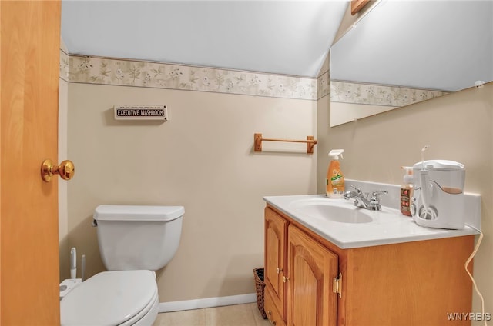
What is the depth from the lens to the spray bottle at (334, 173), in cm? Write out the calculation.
Edge pixels: (335, 149), (335, 198)
Physical span across the line of sight: about 29.3 cm
Apparent span = 198 - 149 = 49 px
Focal length: about 210 px
Depth = focal length * physical span / apparent span = 210 * 29.3 / 49 = 125.6 cm
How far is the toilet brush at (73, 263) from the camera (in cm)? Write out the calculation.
Edge pixels: (73, 247), (73, 279)
Physical span across the line of sight: about 18.9 cm
Apparent span = 279 - 247 = 32 px
Depth = focal length * physical span / apparent span = 210 * 18.9 / 32 = 124.0 cm
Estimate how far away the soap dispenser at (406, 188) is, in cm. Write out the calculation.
Edge pixels: (407, 166), (405, 215)
Physical span across the line of sight: about 19.7 cm
Apparent span = sqrt((407 - 405)^2 + (215 - 166)^2) = 49 px
Depth = focal length * physical span / apparent span = 210 * 19.7 / 49 = 84.4 cm
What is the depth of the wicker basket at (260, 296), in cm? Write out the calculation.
Edge pixels: (259, 267), (263, 318)
Physical span across the line of sight: about 33.8 cm
Apparent span = sqrt((263 - 259)^2 + (318 - 267)^2) = 51 px
Depth = focal length * physical span / apparent span = 210 * 33.8 / 51 = 139.2 cm
